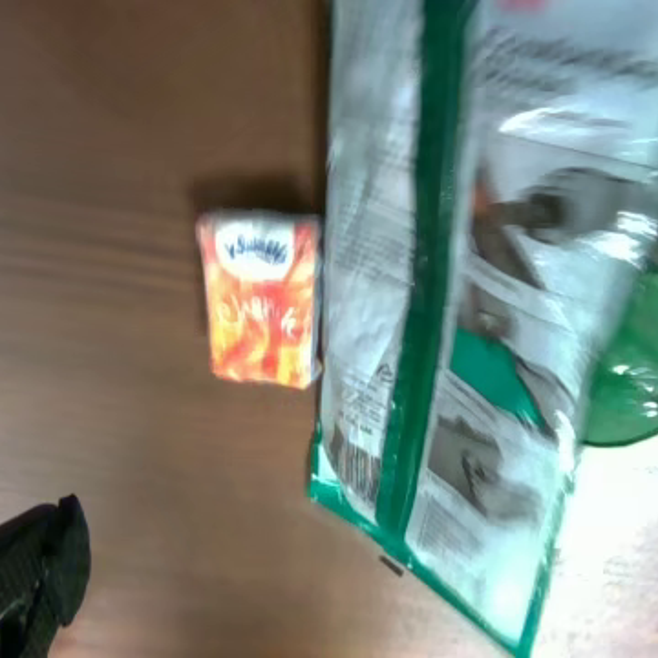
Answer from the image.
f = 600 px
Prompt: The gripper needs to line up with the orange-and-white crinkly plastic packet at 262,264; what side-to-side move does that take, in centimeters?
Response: 4.3 left

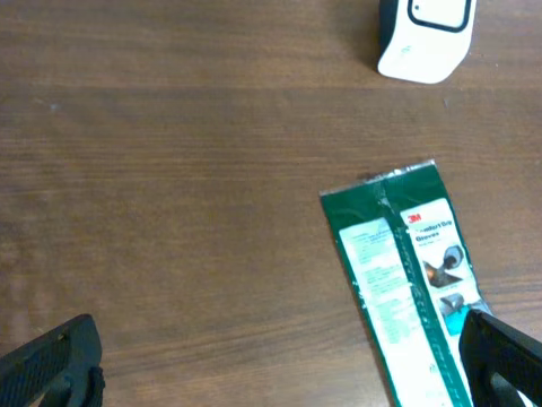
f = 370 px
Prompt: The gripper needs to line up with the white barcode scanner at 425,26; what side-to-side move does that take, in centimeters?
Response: 14.9 right

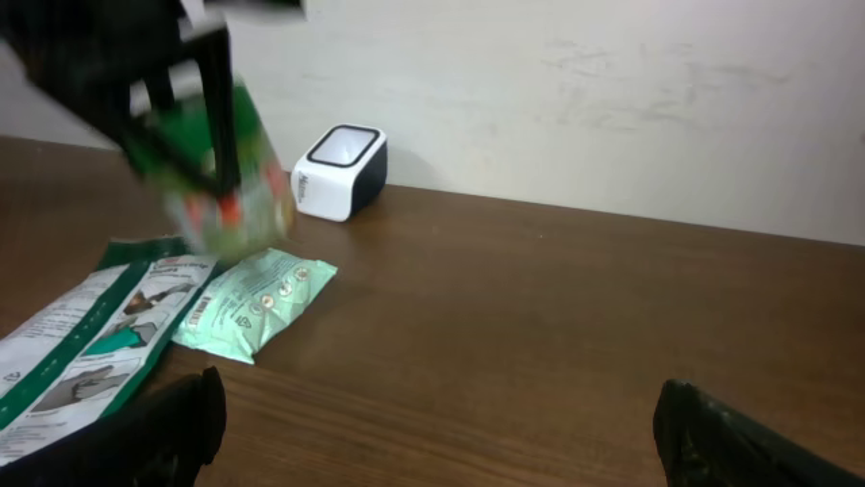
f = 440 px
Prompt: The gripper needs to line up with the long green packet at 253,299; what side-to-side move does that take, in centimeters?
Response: 13.7 left

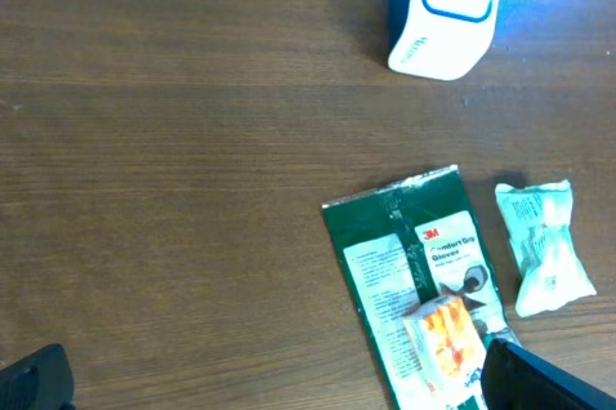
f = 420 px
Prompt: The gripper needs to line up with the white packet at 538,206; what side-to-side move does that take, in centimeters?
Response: 23.8 right

